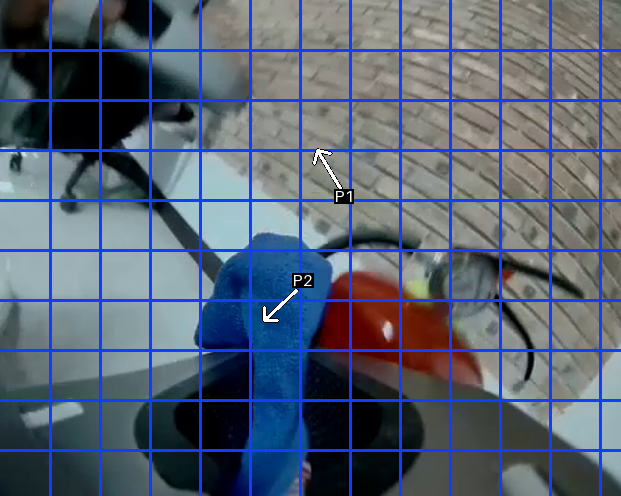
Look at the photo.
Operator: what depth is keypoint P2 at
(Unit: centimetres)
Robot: Looks like 9.4 cm.
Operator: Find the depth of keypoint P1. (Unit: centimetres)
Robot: Around 57.1 cm.
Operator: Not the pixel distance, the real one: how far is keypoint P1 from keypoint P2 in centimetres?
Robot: Close to 56.9 cm.
